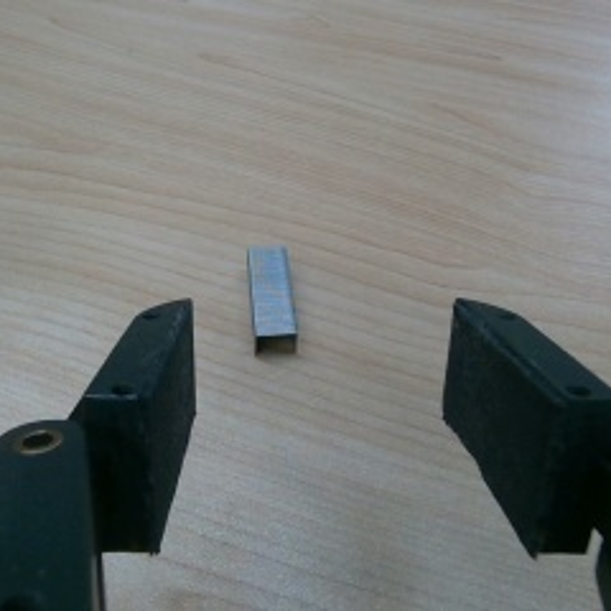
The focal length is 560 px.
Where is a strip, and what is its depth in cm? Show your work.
Location: (271, 296)
Endpoints: (269, 246), (276, 353)
Apparent size = sqrt((276 - 269)^2 + (353 - 246)^2) = 107 px
True size ≈ 3.5 cm
Depth = focal length * true size / apparent size = 560 * 3.5 / 107 = 18.3 cm
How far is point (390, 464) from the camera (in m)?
0.147
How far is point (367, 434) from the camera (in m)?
0.152
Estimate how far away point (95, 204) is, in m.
0.207
